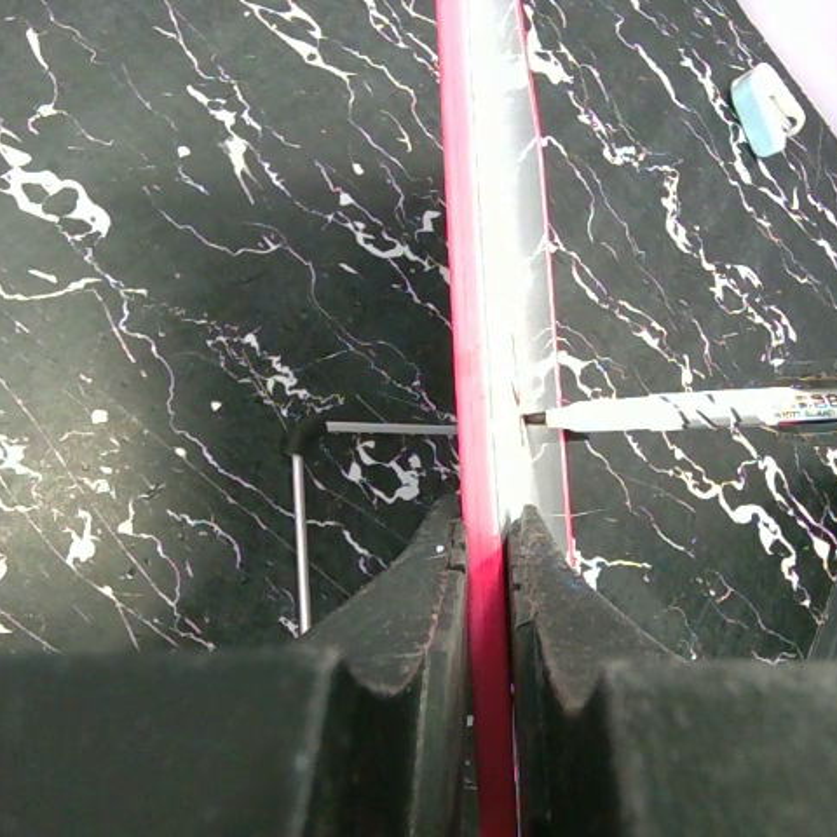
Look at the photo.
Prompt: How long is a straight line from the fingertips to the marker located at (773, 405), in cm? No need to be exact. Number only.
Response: 10

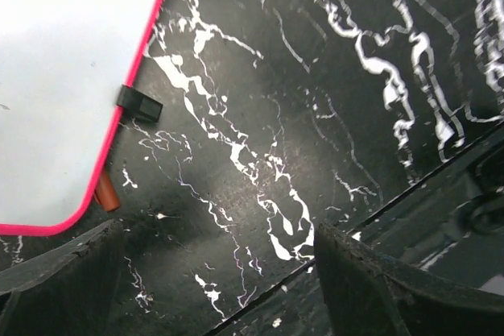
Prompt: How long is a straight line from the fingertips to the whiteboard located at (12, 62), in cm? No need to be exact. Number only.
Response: 12

